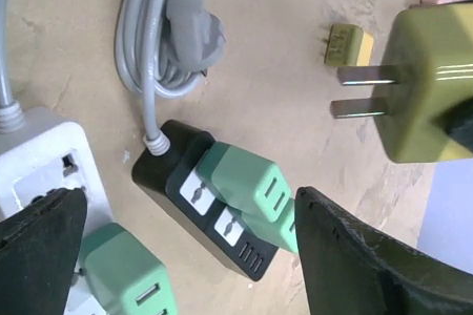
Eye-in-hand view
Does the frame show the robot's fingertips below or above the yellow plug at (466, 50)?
below
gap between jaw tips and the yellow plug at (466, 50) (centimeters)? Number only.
9.0
